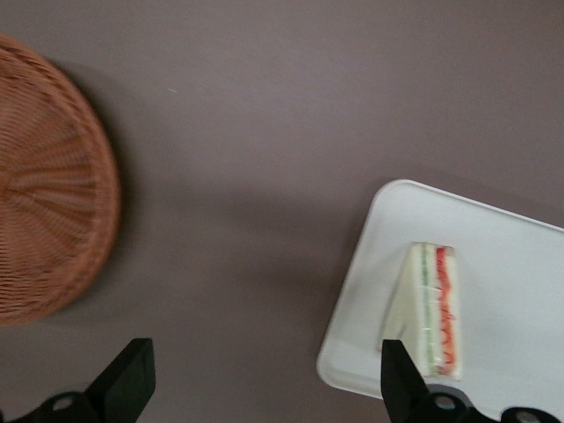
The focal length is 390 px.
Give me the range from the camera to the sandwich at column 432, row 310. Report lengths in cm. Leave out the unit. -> 37.4
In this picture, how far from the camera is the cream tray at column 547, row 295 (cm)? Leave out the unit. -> 44.0
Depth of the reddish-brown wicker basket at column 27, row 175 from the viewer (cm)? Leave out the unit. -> 42.3
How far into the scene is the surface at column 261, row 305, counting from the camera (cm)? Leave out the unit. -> 45.5
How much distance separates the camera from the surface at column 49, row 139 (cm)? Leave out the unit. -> 41.4
